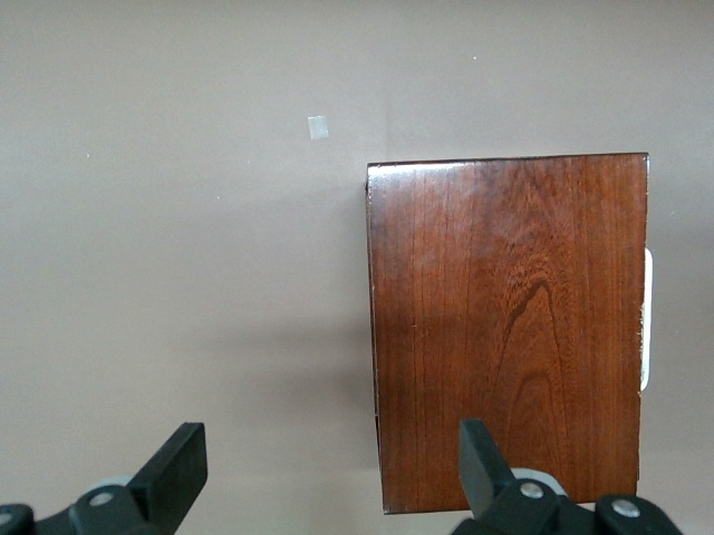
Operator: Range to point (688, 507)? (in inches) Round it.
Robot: 26
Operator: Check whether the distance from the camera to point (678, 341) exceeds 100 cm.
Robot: Nope.
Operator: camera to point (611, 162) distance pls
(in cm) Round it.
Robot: 39
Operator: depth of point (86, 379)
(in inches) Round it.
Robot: 24
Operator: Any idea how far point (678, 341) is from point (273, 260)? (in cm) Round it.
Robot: 60
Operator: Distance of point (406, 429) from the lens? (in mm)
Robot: 415
